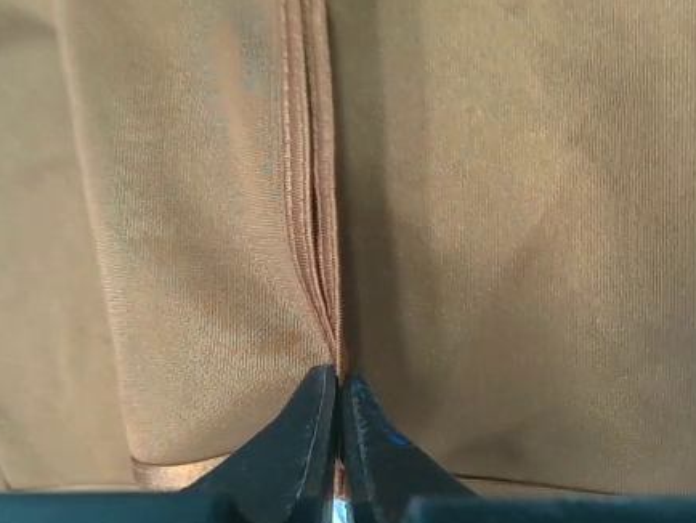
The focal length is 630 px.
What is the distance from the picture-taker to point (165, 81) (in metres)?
0.171

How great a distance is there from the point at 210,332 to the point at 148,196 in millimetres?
41

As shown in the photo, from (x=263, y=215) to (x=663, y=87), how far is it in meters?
0.098

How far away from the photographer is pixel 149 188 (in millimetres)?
172

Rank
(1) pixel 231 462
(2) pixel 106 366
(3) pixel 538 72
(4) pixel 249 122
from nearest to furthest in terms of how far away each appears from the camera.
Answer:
(1) pixel 231 462 < (3) pixel 538 72 < (4) pixel 249 122 < (2) pixel 106 366

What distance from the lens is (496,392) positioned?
0.505ft

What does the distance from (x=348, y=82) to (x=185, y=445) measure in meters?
0.109

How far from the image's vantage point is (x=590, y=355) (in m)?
0.146

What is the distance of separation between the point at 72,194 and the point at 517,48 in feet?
0.431

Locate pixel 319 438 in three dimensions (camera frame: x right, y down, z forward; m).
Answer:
(-0.005, 0.029, 0.101)

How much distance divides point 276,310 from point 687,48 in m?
0.112

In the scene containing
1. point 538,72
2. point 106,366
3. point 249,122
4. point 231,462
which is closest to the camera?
point 231,462

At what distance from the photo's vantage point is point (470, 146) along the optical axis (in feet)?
0.496

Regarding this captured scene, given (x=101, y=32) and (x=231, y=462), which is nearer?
(x=231, y=462)

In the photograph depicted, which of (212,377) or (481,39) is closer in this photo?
(481,39)

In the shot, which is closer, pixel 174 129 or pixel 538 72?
pixel 538 72

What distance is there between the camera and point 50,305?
198mm

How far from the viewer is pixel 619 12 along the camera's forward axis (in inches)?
5.47

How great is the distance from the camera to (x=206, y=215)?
0.557 ft

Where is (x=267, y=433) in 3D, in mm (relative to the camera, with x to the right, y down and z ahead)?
(-13, 28, 99)

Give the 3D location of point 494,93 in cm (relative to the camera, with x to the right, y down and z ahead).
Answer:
(3.4, -3.9, 14.9)

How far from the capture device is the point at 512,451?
154 millimetres

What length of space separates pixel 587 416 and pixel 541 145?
0.064 m
